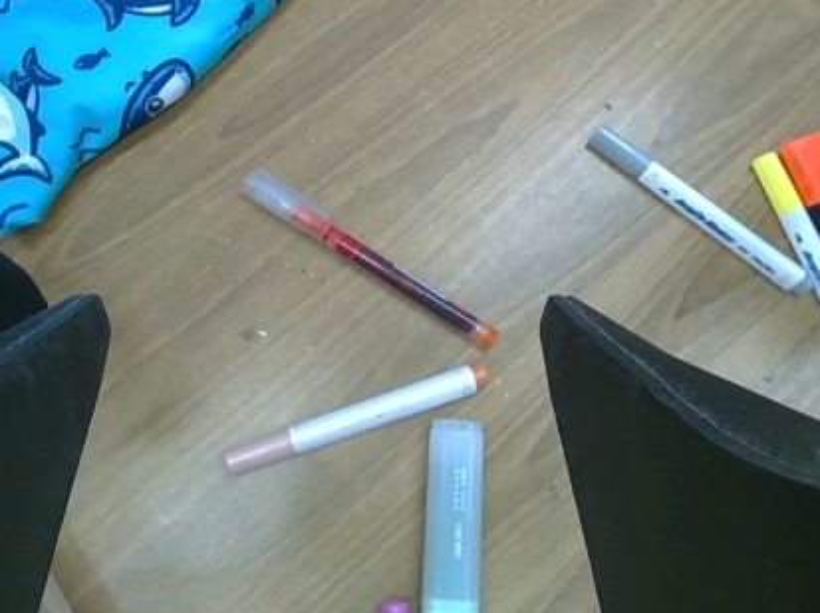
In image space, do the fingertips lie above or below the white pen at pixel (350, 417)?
Above
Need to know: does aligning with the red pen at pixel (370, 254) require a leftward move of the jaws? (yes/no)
No
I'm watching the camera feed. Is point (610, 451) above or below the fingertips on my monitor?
Below
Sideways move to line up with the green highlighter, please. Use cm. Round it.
Right by 5 cm
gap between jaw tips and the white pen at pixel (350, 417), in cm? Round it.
About 21 cm
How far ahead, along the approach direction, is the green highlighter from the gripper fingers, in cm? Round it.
About 2 cm
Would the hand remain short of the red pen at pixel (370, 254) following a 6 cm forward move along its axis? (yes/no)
Yes
